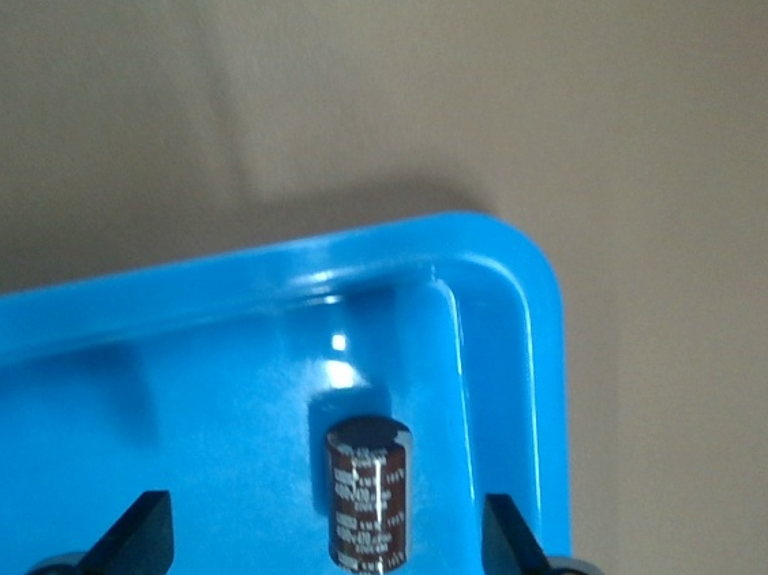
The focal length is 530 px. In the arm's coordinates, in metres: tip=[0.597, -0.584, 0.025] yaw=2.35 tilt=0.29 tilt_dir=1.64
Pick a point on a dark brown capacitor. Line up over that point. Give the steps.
Dark brown capacitor: pixel (370, 499)
Spot straight below the gripper: (312, 470)
Error right in the picture ≈ 0.014 m
Error up in the picture ≈ 0.004 m
Picture right, in the arm's axes = (cos(yaw), sin(yaw)) = (cos(2.35), sin(2.35)) = (-0.703, 0.711)
Picture up, in the arm's axes = (-sin(yaw), cos(yaw)) = (-0.711, -0.703)
Move = error right × picture right + error up × picture up = 0.014 × (-0.703, 0.711) + 0.004 × (-0.711, -0.703) = (-0.013, 0.007) m
New position = tip + move = (0.597, -0.584) + (-0.013, 0.007) = (0.584, -0.577) m
Length of the move = √((-0.013)² + 0.007²) = 0.015 m
Lined up to begin with (within 0.02 m)? 0.015 < 0.02, so yes
